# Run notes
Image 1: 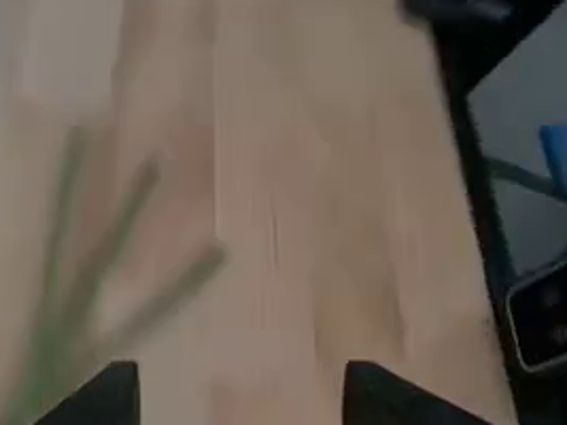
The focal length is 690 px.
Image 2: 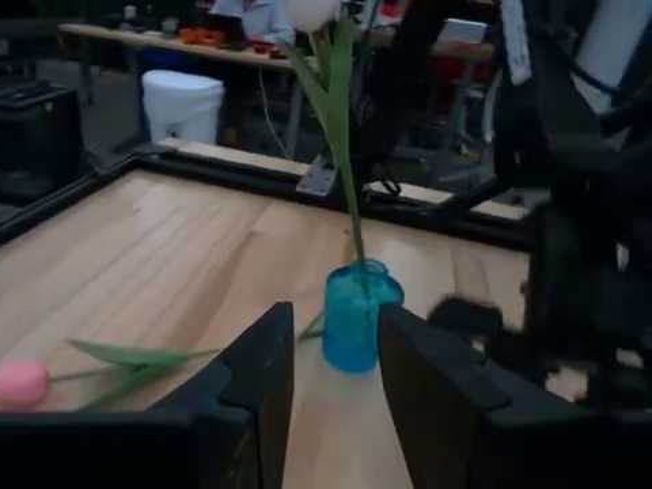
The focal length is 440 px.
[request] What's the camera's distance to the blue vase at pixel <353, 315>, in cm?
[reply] 37.1
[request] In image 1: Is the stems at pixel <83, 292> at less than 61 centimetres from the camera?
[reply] yes
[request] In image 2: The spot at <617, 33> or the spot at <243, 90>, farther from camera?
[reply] spot at <617, 33>
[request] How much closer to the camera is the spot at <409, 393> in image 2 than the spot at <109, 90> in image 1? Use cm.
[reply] 22.9
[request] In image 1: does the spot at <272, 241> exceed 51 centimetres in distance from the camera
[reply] no
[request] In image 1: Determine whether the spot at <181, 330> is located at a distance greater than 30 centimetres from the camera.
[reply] no
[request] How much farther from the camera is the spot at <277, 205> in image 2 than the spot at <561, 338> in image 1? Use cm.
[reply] 37.7
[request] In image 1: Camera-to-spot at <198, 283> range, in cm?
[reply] 27.6
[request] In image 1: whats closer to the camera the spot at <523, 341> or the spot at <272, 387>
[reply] spot at <272, 387>
